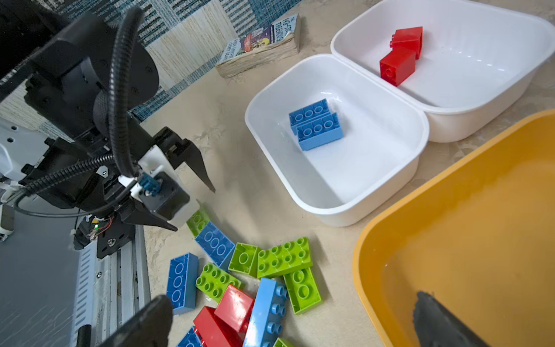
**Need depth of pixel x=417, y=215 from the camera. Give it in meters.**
It's 0.228 m away.

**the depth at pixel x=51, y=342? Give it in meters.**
That's 0.398 m.

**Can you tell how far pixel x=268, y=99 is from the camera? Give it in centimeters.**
40.4 cm, roughly.

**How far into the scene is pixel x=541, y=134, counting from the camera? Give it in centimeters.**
The depth is 21.1 cm.

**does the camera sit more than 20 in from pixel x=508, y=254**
no

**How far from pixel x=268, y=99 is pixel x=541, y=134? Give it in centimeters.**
roughly 32.9 cm

